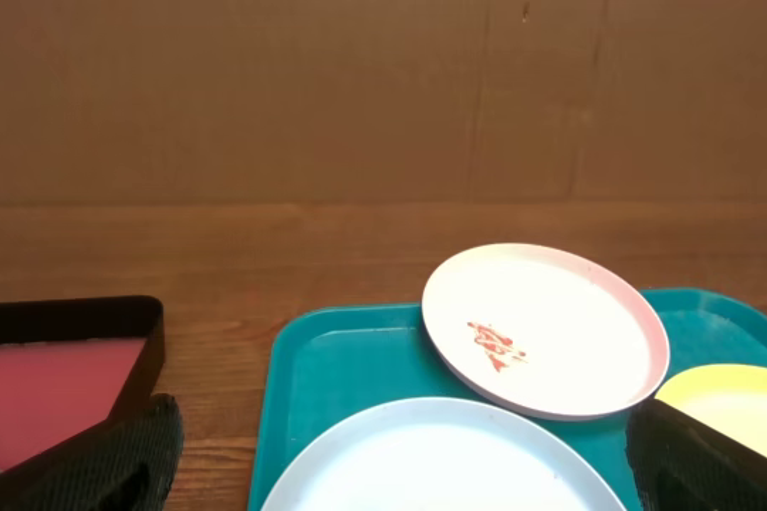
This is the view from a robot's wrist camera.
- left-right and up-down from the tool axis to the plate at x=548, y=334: 0.12 m to the right, 0.15 m down
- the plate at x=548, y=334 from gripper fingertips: 0.30 m
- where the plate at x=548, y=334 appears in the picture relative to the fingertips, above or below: above
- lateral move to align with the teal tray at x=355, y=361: 0.04 m to the left
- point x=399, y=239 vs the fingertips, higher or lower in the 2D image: higher
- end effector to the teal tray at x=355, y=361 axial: 0.21 m
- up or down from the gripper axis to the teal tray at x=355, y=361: down
